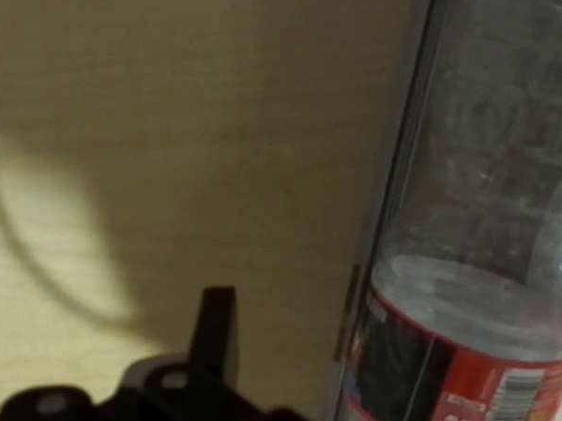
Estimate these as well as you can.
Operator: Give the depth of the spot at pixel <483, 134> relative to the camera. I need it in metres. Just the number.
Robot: 0.17
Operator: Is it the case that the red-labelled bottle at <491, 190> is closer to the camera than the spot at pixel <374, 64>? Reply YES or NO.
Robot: YES
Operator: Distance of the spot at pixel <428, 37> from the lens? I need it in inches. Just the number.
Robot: 7
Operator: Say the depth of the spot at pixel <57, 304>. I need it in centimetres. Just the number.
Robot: 30
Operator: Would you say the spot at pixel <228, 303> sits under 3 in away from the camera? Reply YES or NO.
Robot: NO
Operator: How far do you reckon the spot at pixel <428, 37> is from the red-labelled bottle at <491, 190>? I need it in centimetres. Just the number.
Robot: 5
